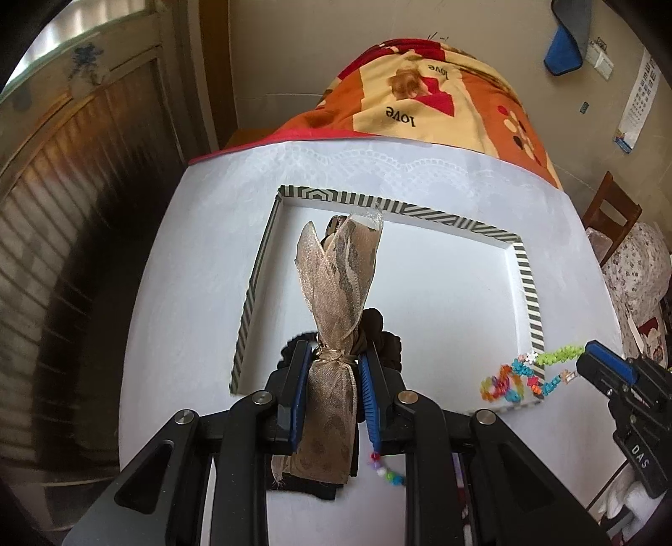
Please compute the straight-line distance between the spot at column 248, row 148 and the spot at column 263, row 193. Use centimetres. 8.2 cm.
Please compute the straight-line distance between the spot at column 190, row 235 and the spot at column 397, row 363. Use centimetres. 28.5 cm.
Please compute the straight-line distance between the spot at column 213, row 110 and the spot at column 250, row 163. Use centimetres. 35.0 cm.
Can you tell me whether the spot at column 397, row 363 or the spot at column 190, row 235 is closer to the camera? The spot at column 397, row 363.
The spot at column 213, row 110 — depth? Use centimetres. 47.6 cm.
